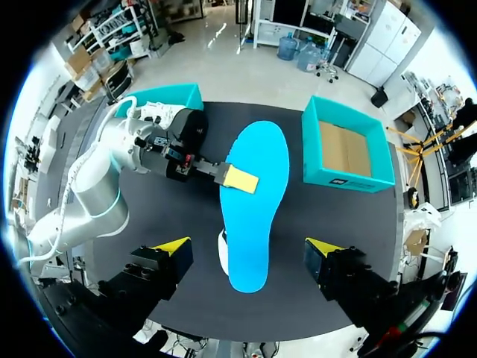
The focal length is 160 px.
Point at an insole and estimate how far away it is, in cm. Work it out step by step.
Position in the image: (258, 152)
Edges: (220, 199), (276, 211)
Size in pixels = √((276 - 220)² + (211 - 199)²) = 57 px
True size ≈ 7.5 cm
Distance = focal length × true size / size in pixels = 160 × 7.5 / 57 = 21.1 cm
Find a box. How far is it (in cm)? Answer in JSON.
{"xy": [352, 159], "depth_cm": 56.4}
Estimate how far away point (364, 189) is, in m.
0.505
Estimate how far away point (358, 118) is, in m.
0.507
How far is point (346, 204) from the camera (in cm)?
52.3
